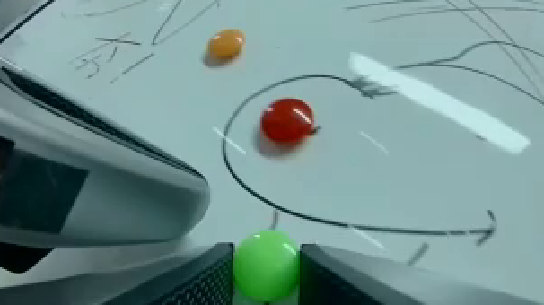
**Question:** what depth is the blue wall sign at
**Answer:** Not in view.

